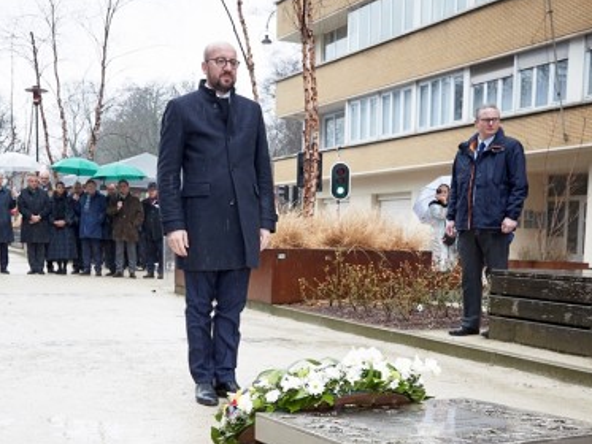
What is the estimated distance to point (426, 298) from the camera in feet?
31.2

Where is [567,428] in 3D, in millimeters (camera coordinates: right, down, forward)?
(1115, 854, 3327)

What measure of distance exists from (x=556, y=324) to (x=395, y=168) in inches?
771

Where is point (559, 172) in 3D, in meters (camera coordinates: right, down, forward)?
(7.33, -1.40, 22.50)

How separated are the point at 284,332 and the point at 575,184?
15047 mm

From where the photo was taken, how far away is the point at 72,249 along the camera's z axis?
17.3 meters

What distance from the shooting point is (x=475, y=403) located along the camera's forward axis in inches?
152

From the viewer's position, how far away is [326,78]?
30.7 m

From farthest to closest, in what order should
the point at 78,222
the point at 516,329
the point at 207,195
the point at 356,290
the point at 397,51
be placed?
the point at 397,51
the point at 78,222
the point at 356,290
the point at 516,329
the point at 207,195

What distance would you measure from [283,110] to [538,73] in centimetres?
1386

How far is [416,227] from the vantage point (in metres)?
12.6

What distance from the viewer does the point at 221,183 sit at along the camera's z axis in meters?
4.95

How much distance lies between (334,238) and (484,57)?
13353 mm

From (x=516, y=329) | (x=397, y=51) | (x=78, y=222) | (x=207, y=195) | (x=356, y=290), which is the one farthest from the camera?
(x=397, y=51)

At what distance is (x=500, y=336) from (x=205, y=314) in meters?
3.62

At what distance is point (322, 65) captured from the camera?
100 ft

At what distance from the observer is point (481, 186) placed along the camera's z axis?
7.74 metres

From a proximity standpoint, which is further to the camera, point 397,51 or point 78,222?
point 397,51

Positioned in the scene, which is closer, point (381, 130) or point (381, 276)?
point (381, 276)

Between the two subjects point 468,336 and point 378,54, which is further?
point 378,54

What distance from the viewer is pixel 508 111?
22.2 meters

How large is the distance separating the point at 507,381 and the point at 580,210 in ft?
60.3

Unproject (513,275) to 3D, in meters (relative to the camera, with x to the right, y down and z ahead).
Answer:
(1.99, 0.49, 7.37)
